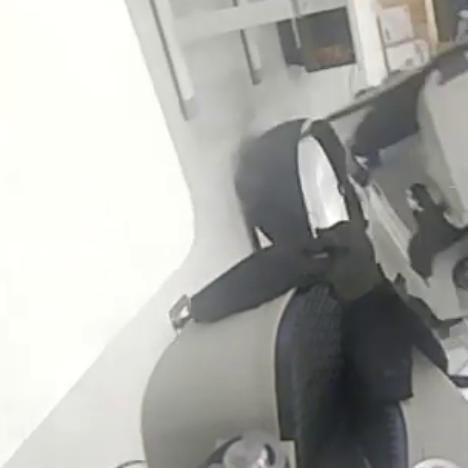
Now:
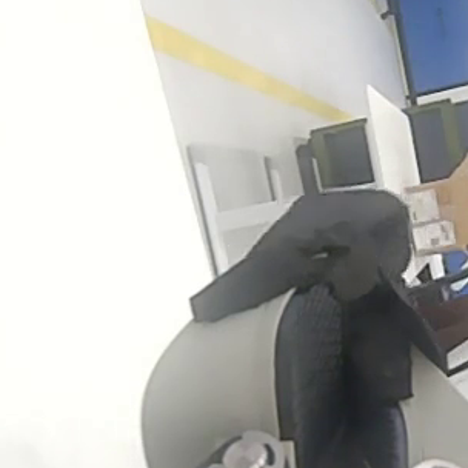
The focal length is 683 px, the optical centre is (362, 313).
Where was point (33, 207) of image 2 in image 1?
out of view
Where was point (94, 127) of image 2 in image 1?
out of view
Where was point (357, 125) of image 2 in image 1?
out of view
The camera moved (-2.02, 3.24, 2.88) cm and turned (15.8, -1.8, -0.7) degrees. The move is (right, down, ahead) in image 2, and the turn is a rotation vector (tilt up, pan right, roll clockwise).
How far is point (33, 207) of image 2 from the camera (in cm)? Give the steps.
Match in image 1: out of view, so can't triangulate
Depth ~ 39.4 cm
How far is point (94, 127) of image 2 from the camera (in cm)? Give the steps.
Match in image 1: out of view, so can't triangulate
Depth ~ 47.0 cm
